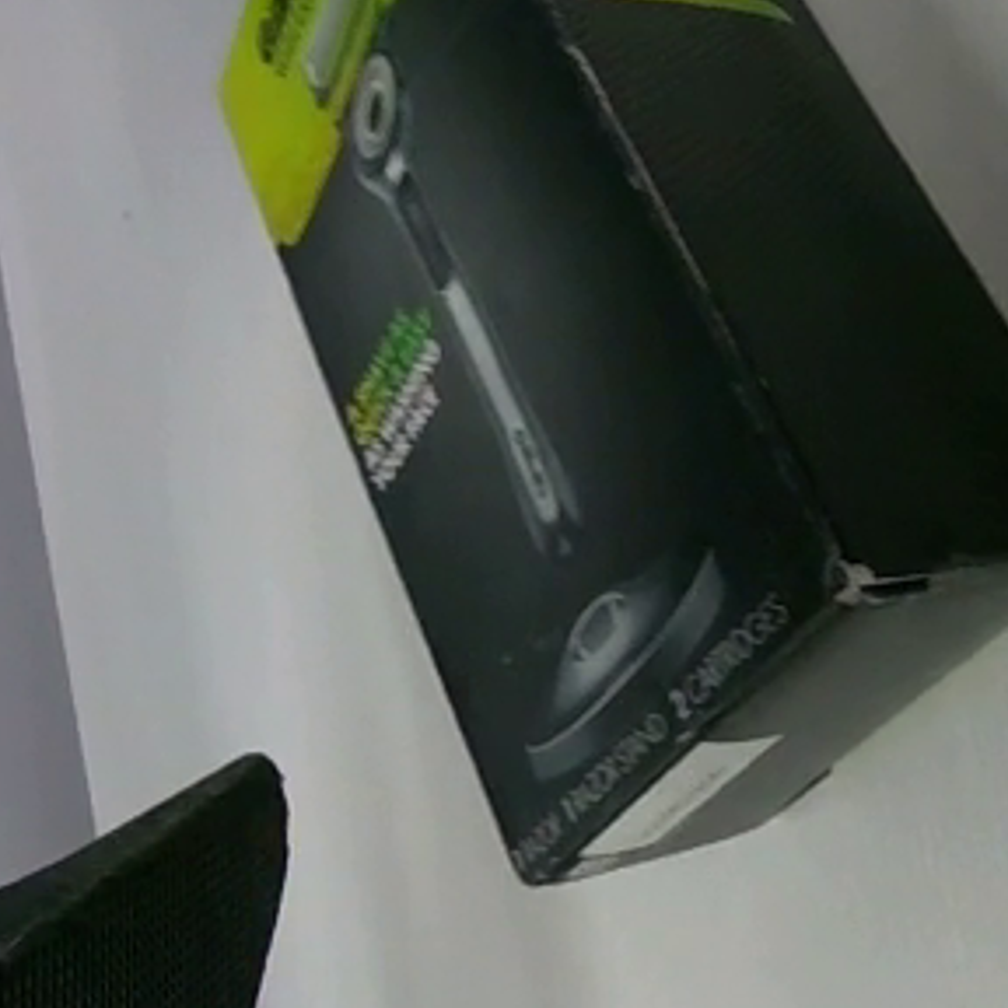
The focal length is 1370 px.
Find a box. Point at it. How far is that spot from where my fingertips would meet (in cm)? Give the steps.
Where the fingertips would meet: at (669, 786), depth ≈ 14.9 cm
Box: at (719, 460), depth ≈ 17.0 cm
Ahead = object depth − fingertip depth = 17.0 − 14.9 = 2.1 cm
Right of the fingertips ≈ 0.6 cm
Down from the fingertips ≈ -3.7 cm
Distance = √(ahead² + right² + down²) = √(2.1² + 0.6² + (-3.7)²) = 4.3 cm
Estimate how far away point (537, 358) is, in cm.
19.9
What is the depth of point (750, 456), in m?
0.17
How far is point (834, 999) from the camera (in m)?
0.25
